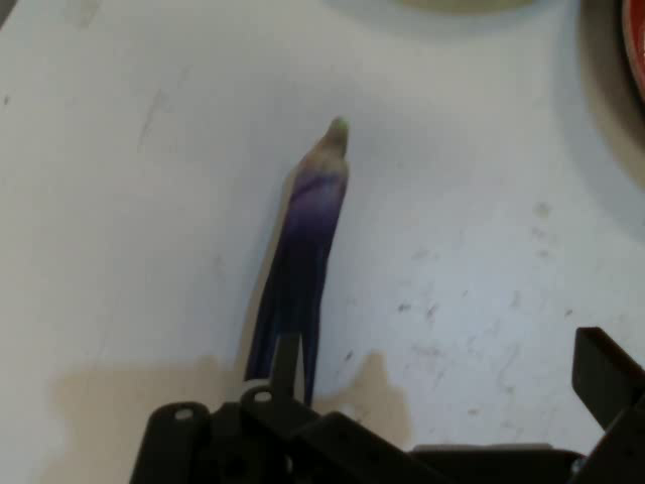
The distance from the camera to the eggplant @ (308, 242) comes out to 33 cm.
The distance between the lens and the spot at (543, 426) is 34 cm.
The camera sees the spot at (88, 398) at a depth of 34 cm.
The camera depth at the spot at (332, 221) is 33 cm.
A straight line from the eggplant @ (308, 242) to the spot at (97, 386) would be 14 cm long.
